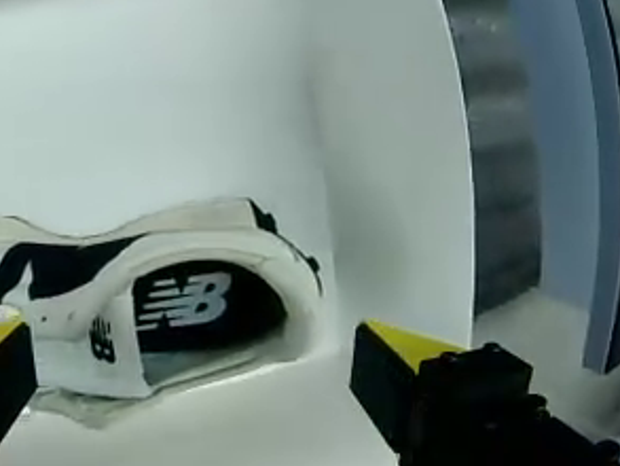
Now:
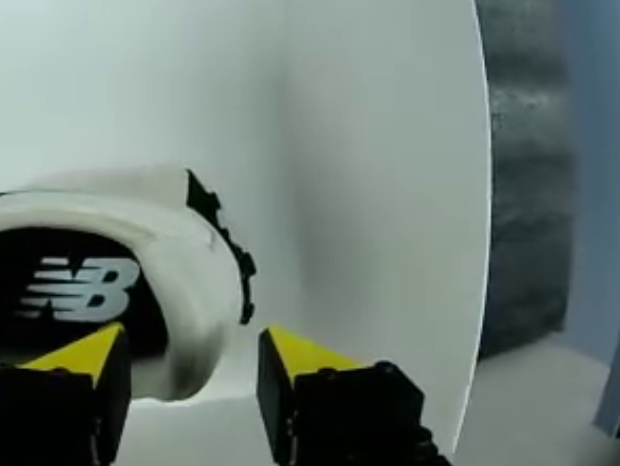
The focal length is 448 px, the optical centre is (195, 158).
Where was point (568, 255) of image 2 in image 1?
[538, 224]
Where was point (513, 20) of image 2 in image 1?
[481, 42]
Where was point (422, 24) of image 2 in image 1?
[427, 106]
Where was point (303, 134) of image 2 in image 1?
[329, 160]
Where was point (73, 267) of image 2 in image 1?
[180, 285]
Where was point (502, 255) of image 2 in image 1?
[484, 232]
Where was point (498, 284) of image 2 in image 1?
[482, 254]
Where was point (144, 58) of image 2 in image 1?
[205, 113]
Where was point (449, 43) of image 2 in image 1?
[446, 122]
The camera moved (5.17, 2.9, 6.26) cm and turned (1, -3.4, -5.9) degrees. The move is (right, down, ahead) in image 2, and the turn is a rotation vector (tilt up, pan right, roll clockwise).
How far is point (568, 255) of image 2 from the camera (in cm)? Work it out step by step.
Same point in image 1: (538, 224)
Lens distortion: too large to triangulate
Depth by eye ≈ 25.8 cm
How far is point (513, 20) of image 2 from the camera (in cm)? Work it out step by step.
Same point in image 1: (481, 42)
Lens distortion: too large to triangulate
Depth by eye ≈ 25.1 cm
